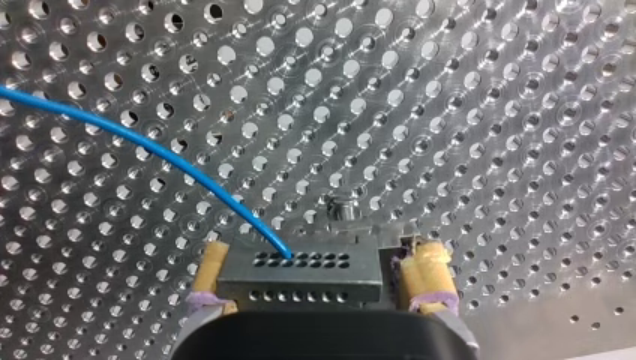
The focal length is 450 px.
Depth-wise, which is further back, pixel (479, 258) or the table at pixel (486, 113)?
pixel (479, 258)
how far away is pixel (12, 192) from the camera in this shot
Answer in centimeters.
about 25.6 cm
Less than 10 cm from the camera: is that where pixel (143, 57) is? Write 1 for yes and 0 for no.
0
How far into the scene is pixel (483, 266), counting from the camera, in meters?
about 0.289 m
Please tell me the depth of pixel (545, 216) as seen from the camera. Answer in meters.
about 0.272 m
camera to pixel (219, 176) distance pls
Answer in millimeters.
about 254 mm
